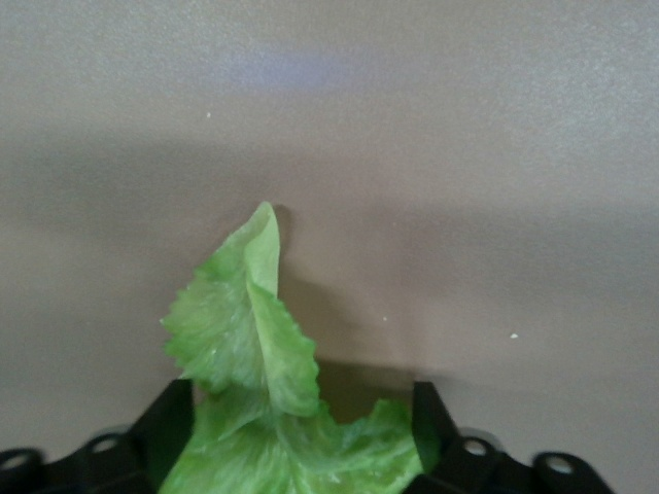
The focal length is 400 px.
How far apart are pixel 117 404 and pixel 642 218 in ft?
0.685

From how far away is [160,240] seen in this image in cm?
14.4

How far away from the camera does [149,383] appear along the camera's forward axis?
0.533 ft

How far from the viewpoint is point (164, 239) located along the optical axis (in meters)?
0.144

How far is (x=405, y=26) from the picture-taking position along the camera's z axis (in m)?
0.117

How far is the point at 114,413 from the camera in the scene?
169 mm

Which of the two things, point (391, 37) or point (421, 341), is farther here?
point (421, 341)

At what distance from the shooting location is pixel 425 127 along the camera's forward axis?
0.125 m

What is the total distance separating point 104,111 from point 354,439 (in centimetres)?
14.1

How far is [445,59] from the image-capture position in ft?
0.390

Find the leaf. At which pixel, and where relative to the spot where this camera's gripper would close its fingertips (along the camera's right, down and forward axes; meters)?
[257,340], offset (-0.014, -0.029, -0.028)

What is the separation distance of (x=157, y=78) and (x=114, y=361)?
0.111 meters

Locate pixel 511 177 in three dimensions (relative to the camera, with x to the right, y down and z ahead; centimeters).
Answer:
(5.7, -2.3, 12.7)

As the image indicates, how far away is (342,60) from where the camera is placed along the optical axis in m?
0.122

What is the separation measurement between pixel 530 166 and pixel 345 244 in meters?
0.065

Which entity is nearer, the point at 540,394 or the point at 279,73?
the point at 279,73

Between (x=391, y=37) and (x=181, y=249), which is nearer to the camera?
(x=391, y=37)

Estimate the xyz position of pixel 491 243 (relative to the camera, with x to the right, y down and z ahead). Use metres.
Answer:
(0.054, -0.002, 0.133)
